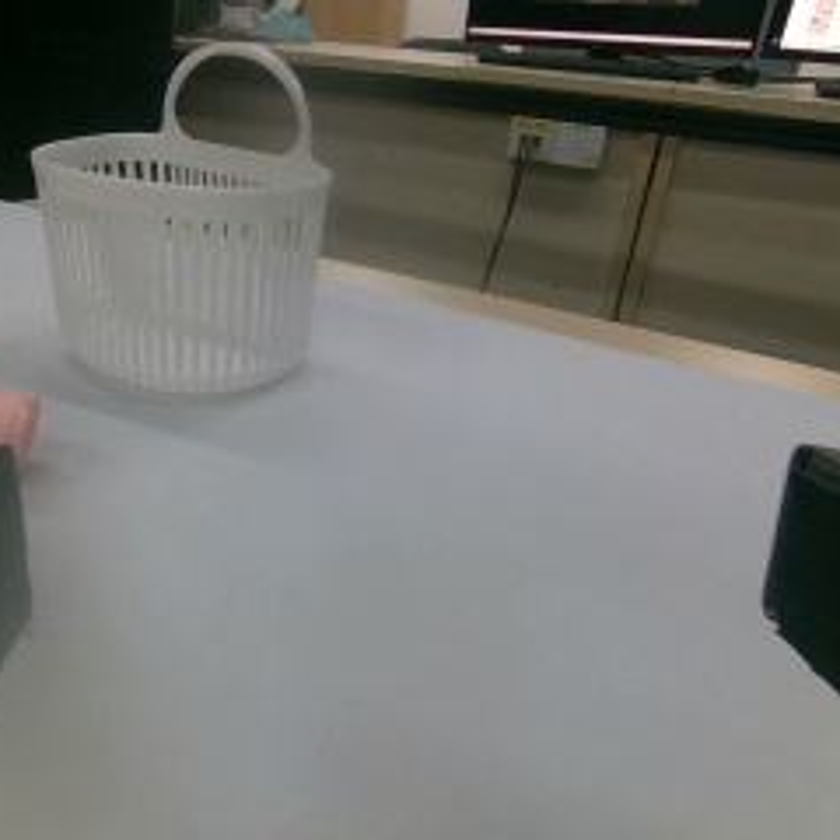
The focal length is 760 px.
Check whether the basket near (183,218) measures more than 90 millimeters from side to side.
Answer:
yes
